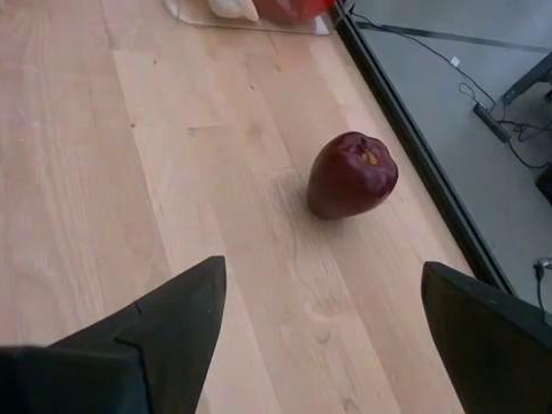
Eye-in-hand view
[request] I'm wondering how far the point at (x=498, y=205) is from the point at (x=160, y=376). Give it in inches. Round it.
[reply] 84
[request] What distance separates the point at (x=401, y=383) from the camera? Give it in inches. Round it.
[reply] 12
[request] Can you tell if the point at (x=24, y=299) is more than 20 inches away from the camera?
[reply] No.
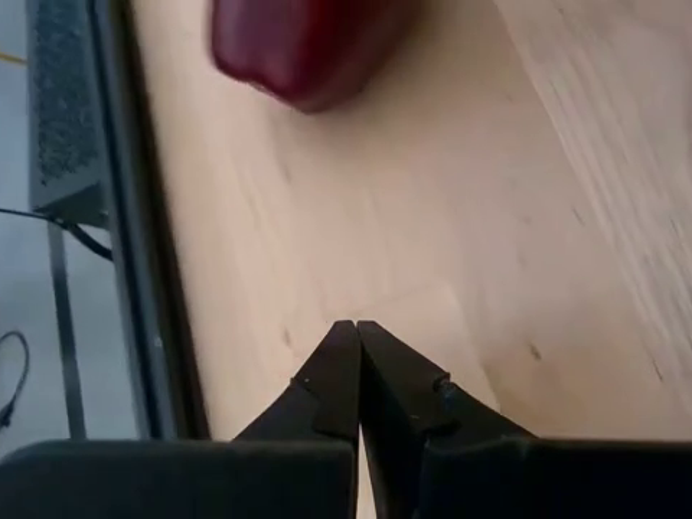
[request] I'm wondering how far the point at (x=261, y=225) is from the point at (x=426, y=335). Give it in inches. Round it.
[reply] 3
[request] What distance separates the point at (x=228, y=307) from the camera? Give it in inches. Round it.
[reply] 8
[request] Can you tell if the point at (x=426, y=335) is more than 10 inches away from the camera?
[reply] No.
